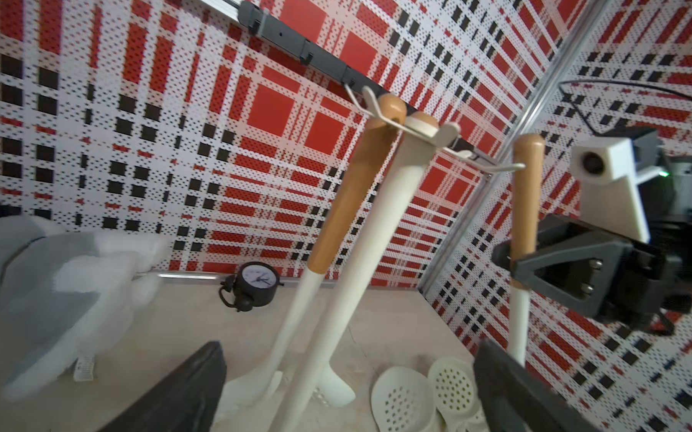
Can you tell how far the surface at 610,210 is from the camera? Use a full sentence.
The surface at 610,210 lies at roughly 8.9 in from the camera.

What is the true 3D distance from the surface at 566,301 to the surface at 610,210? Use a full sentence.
The surface at 610,210 lies at a distance from the surface at 566,301 of about 3.5 in.

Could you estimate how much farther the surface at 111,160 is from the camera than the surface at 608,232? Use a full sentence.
Relative to the camera, the surface at 111,160 is deeper than the surface at 608,232 by 7.1 in.

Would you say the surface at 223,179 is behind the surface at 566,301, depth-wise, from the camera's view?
yes

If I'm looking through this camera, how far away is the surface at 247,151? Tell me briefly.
The depth of the surface at 247,151 is 19.2 in.

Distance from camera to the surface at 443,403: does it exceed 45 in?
no

